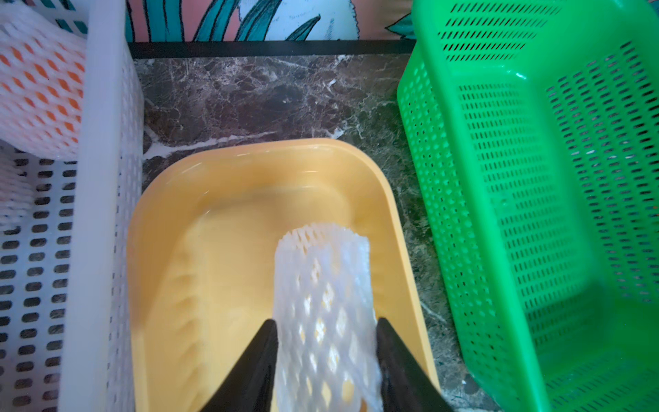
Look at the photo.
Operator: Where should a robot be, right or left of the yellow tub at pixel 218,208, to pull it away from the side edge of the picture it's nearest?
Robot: right
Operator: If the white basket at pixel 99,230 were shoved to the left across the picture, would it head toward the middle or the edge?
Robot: the edge
